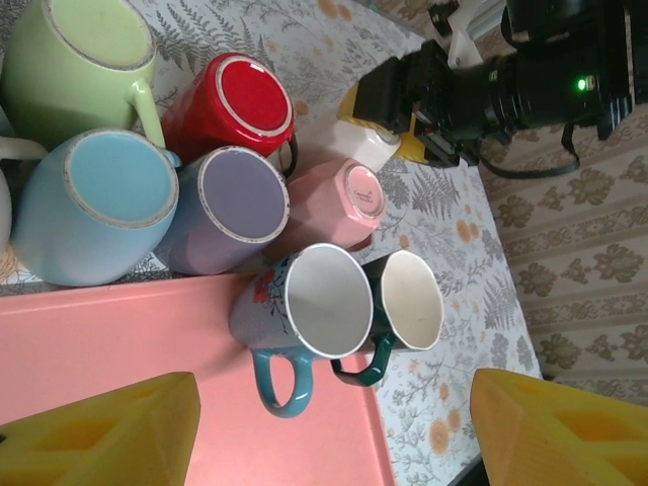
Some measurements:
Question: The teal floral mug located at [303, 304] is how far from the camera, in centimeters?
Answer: That's 32 centimeters.

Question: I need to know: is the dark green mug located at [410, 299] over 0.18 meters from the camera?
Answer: Yes.

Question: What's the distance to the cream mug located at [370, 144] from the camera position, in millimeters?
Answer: Maybe 359 millimeters.

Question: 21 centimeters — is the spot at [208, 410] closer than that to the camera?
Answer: No.

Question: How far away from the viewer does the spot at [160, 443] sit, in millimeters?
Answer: 75 millimeters from the camera.

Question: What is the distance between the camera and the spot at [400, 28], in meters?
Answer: 0.72 meters or so.

